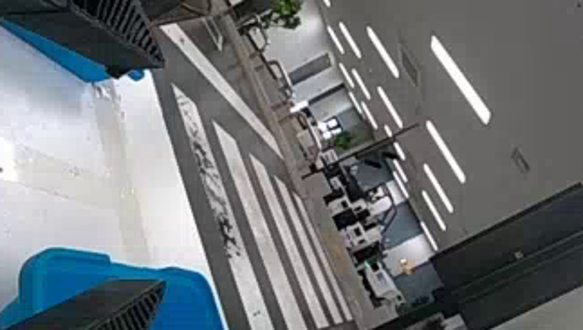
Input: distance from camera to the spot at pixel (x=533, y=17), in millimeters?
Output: approximately 2907 millimeters
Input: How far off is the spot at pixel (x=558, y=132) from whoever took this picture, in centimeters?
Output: approximately 326.1 centimeters
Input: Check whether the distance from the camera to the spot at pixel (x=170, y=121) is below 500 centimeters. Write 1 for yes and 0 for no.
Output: 1
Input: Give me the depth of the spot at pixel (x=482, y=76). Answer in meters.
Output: approximately 4.114 meters
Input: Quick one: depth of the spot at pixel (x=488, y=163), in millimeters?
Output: approximately 5114 millimeters
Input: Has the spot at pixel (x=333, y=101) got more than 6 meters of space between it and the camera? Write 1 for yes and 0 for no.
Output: 1
